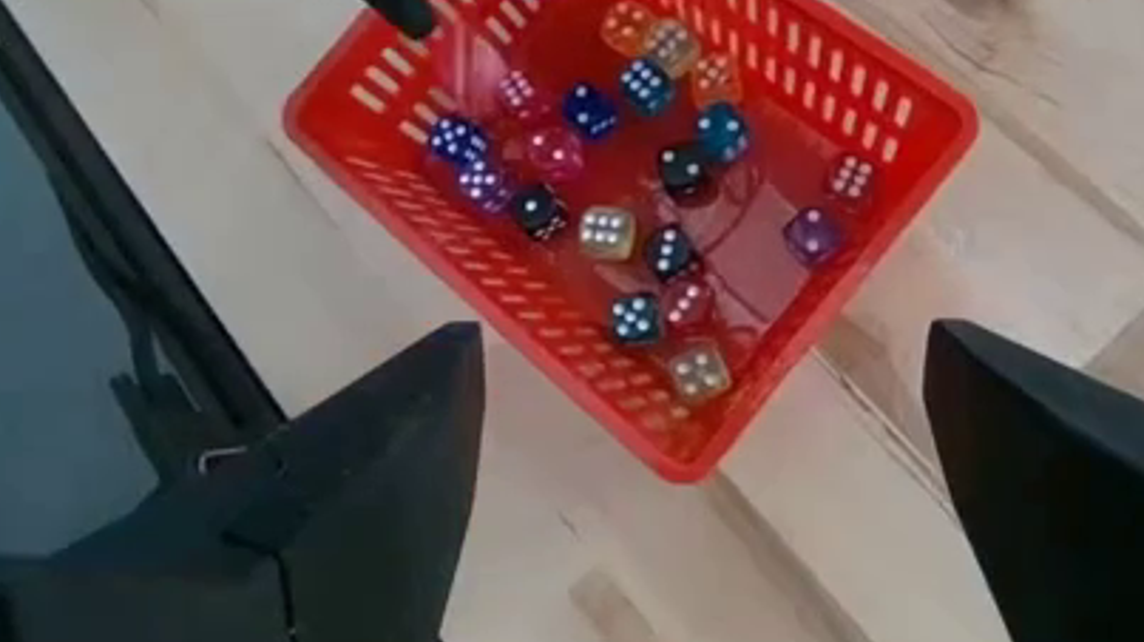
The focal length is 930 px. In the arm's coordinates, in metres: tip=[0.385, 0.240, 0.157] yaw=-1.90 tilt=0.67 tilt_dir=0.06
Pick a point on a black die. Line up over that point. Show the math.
Black die: pixel (674, 257)
Spot straight below the gripper: (837, 401)
Offset right in the picture ≈ -0.042 m
Offset up in the picture ≈ 0.040 m
Picture right, in the arm's axes = (cos(yaw), sin(yaw)) = (cos(-1.90), sin(-1.90)) = (-0.323, -0.946)
Picture up, in the arm's axes = (-sin(yaw), cos(yaw)) = (0.946, -0.323)
Move = offset right × picture right + offset up × picture up = -0.042 × (-0.323, -0.946) + 0.040 × (0.946, -0.323) = (0.051, 0.027) m
New position = tip + move = (0.385, 0.240) + (0.051, 0.027) = (0.436, 0.267) m
Distance to move = √(0.051² + 0.027²) = 0.058 m
Lined up to begin with (within 0.02 m)? 0.058 ≥ 0.02, so no
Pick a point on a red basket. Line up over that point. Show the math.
Red basket: pixel (844, 95)
Spot straight below the gripper: (837, 401)
Offset right in the picture ≈ 0.009 m
Offset up in the picture ≈ 0.080 m
Picture right, in the arm's axes = (cos(yaw), sin(yaw)) = (cos(-1.90), sin(-1.90)) = (-0.323, -0.946)
Picture up, in the arm's axes = (-sin(yaw), cos(yaw)) = (0.946, -0.323)
Move = offset right × picture right + offset up × picture up = 0.009 × (-0.323, -0.946) + 0.080 × (0.946, -0.323) = (0.073, -0.034) m
New position = tip + move = (0.385, 0.240) + (0.073, -0.034) = (0.458, 0.206) m
Distance to move = √(0.073² + (-0.034)²) = 0.081 m
Lined up to begin with (within 0.02 m)? 0.081 ≥ 0.02, so no
